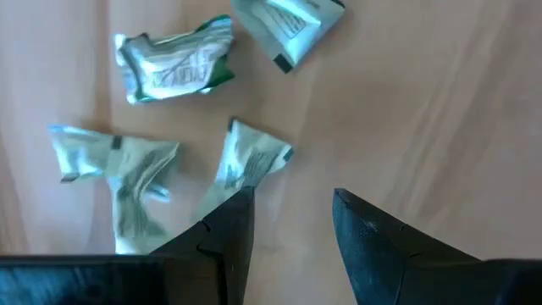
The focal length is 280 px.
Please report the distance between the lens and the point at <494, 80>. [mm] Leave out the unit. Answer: 101
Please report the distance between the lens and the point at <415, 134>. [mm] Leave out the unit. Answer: 113
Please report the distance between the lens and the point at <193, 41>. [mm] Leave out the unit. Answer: 103
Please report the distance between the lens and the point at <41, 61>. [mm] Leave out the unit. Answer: 121
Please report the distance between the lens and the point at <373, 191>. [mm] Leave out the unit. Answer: 126
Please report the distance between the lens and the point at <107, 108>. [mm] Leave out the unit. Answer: 126
